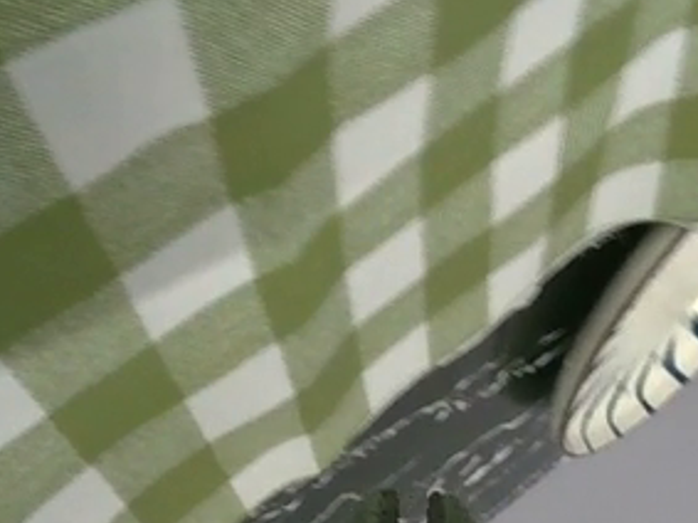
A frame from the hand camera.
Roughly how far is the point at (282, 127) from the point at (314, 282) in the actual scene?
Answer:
That's roughly 5.1 cm.
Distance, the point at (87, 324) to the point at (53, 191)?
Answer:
They're about 3.3 cm apart.
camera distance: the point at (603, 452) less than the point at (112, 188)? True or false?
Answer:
false
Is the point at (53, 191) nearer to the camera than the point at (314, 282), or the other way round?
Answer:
The point at (53, 191) is closer to the camera.
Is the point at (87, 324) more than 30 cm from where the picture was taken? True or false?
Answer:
false
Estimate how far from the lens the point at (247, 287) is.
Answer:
20.1 cm.
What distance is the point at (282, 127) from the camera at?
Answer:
Estimated at 17.6 cm.
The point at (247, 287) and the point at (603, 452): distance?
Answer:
That's roughly 44.0 cm.
